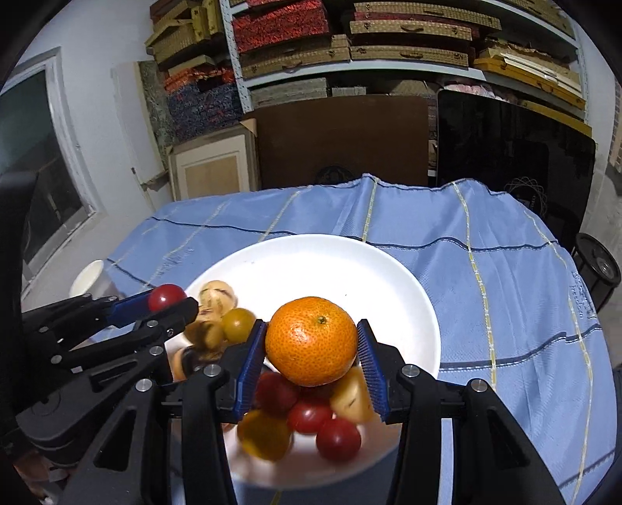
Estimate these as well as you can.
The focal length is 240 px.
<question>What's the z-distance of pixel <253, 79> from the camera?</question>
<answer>Roughly 896 millimetres.</answer>
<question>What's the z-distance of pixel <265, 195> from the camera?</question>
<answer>Roughly 457 millimetres.</answer>
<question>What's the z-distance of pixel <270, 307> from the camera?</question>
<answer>Roughly 247 millimetres.</answer>
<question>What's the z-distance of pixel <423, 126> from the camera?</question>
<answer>Roughly 843 millimetres.</answer>
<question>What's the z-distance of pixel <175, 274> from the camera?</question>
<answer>Roughly 326 millimetres.</answer>
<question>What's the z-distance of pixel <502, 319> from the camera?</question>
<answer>Roughly 188 millimetres.</answer>
